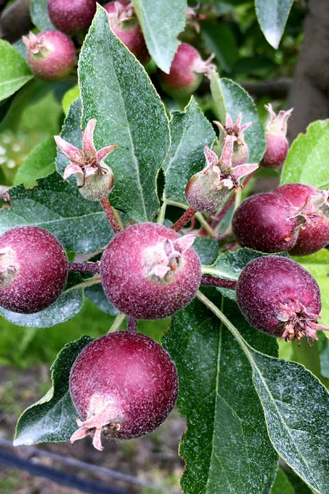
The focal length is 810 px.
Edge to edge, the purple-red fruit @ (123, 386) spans 0.026 m.
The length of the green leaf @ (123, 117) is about 0.060 m.
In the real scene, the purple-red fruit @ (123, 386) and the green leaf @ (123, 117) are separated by 0.075 m, point to point.
